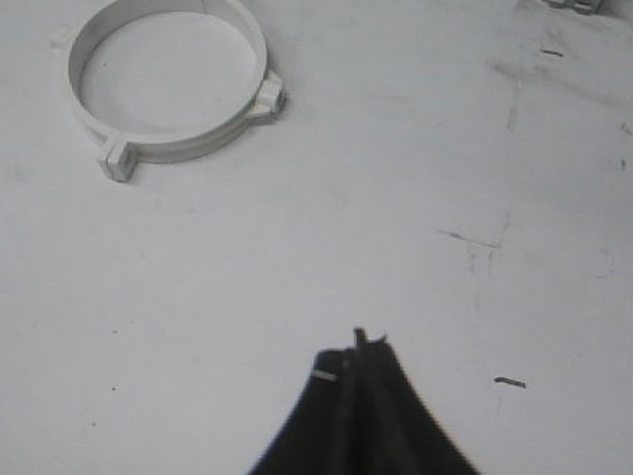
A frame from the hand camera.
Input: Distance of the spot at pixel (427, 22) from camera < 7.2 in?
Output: no
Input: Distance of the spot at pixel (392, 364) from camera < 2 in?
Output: no
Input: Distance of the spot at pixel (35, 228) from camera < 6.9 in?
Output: no
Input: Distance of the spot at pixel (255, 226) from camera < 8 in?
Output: no
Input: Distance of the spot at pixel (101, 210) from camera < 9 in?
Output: no
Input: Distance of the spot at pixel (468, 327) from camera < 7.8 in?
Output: no
